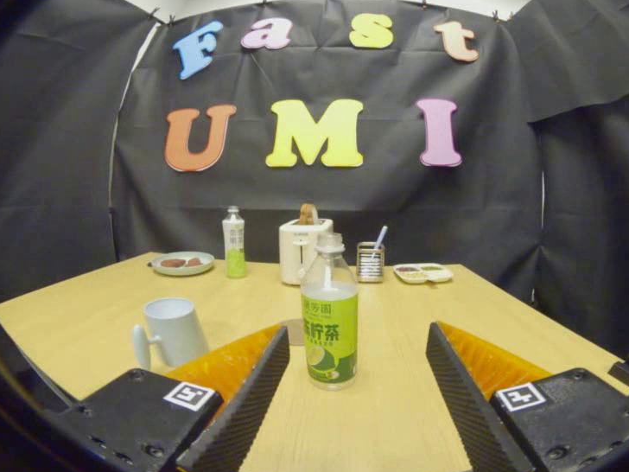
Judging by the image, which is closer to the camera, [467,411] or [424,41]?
[467,411]

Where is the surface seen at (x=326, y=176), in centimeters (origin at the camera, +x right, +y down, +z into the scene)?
(3.7, -23.2, 93.8)

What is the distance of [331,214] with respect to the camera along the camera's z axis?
0.946 meters

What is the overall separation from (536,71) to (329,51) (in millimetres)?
865

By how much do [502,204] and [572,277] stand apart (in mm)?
430

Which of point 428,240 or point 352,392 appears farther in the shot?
point 428,240

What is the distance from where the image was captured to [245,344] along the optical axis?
133 millimetres

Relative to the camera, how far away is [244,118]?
0.939m

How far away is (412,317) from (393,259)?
482 mm

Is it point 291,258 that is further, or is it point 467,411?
point 291,258

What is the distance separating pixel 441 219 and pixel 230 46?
4.022 ft

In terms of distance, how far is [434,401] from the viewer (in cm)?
24.0

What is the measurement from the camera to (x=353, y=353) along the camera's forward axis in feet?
0.957

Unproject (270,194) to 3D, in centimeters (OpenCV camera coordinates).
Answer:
(-15.9, -16.5, 96.0)

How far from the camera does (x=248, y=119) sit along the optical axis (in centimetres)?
93.8

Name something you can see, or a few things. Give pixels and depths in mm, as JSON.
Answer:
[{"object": "bottle", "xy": [329, 315], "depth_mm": 272}, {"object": "smooth white cup", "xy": [175, 331], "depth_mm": 299}, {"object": "bench", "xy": [389, 410], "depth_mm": 239}]

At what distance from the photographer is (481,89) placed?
2.627ft

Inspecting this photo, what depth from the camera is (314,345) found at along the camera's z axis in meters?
0.284
